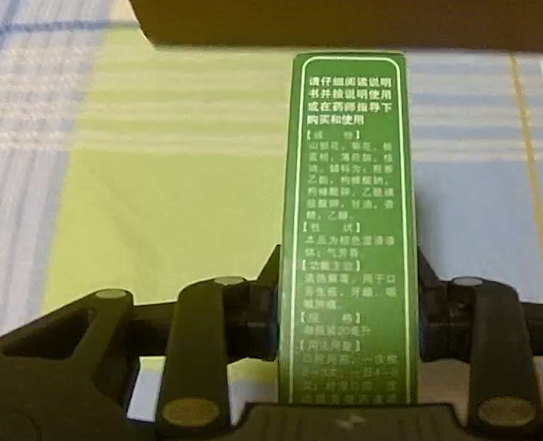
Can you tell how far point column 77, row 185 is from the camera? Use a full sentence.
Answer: Relative to the camera, point column 77, row 185 sits at a depth of 0.243 m.
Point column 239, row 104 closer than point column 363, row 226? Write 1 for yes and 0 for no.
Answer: 0
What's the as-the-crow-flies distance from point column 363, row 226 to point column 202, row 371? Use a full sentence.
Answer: The distance of point column 363, row 226 from point column 202, row 371 is about 0.059 m.
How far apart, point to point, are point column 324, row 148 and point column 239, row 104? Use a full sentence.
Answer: Point column 324, row 148 and point column 239, row 104 sit about 0.126 m from each other.
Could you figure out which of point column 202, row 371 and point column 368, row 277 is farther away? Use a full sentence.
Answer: Of point column 202, row 371 and point column 368, row 277, the camera is farther from point column 368, row 277.
